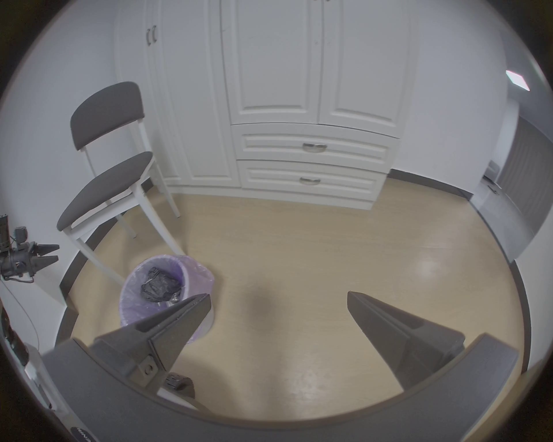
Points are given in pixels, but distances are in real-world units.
### Give me the direct distance from pixel x=339, y=89 to pixel x=266, y=254.
roughly 754 mm

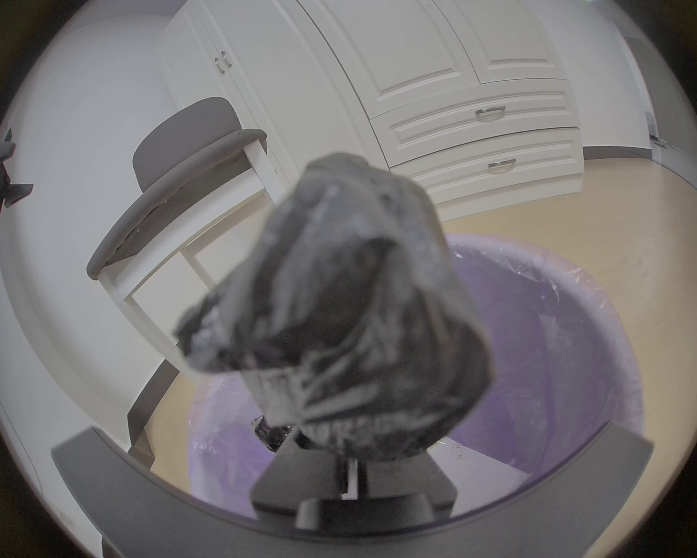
### Give me the direct distance from pixel x=445, y=165 to pixel x=260, y=175.
roughly 612 mm

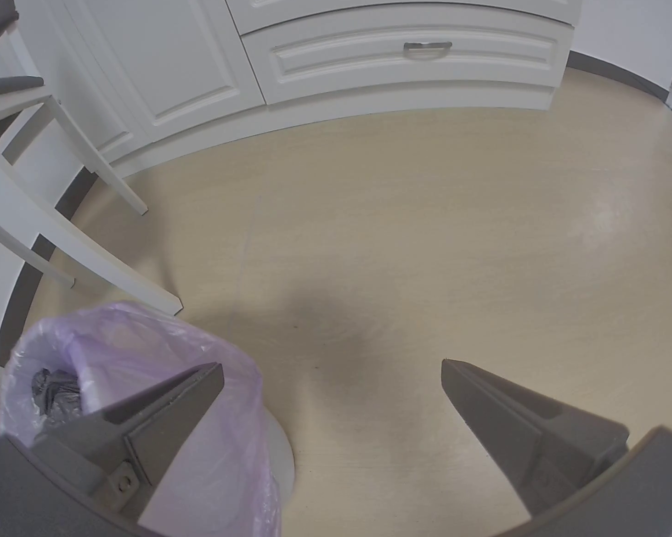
### Give me the direct distance from pixel x=437, y=310 to pixel x=402, y=32.
roughly 545 mm

